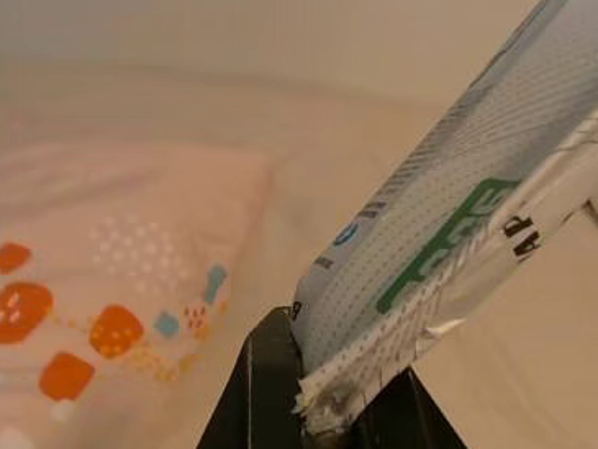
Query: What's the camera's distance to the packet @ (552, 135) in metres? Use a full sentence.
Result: From where the picture was taken, the packet @ (552, 135) is about 0.074 m away.
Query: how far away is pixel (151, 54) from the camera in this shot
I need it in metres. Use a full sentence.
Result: The estimated depth of pixel (151, 54) from the camera is 0.844 m.
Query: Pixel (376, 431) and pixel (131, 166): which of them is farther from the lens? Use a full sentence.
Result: Given pixel (376, 431) and pixel (131, 166), the farther one from the lens is pixel (131, 166).
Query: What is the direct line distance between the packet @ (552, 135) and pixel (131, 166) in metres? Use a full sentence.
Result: Measured point to point, the packet @ (552, 135) and pixel (131, 166) are 0.403 m apart.
